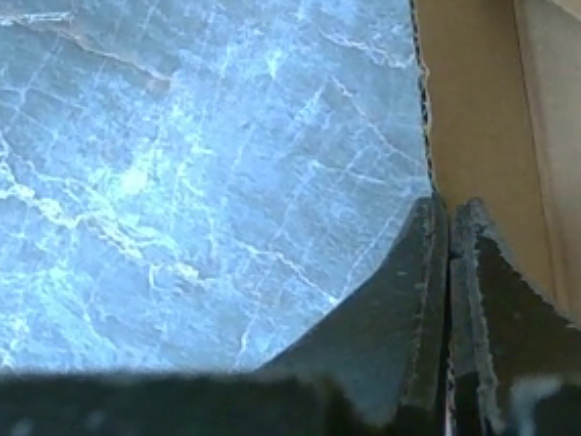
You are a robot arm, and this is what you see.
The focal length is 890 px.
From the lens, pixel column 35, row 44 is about 0.218 m away.
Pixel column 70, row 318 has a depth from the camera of 0.223 m.
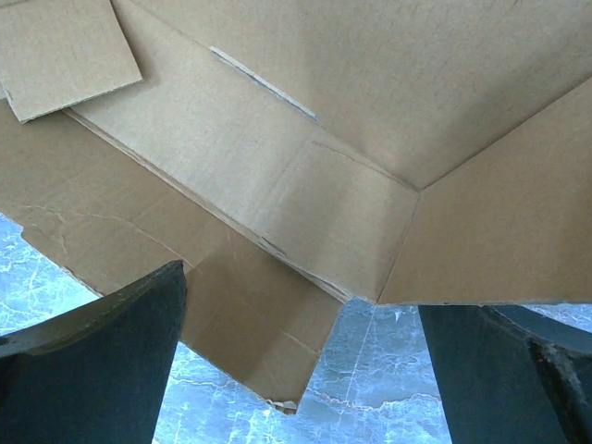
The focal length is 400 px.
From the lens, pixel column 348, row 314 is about 0.186 m away.
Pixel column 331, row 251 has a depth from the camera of 0.167 m.
